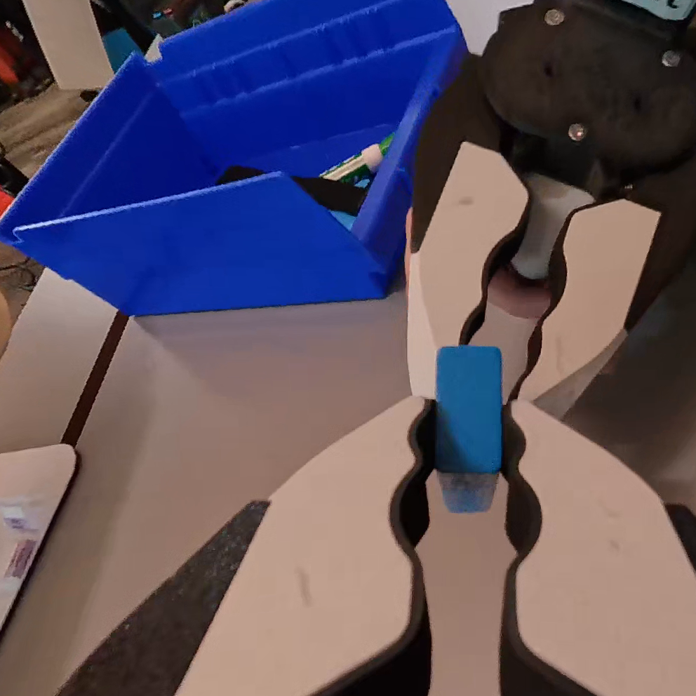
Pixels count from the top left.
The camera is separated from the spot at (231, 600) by 8 centimetres.
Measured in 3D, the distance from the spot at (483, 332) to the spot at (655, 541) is 25 centimetres.
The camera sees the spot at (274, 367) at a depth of 40 centimetres.
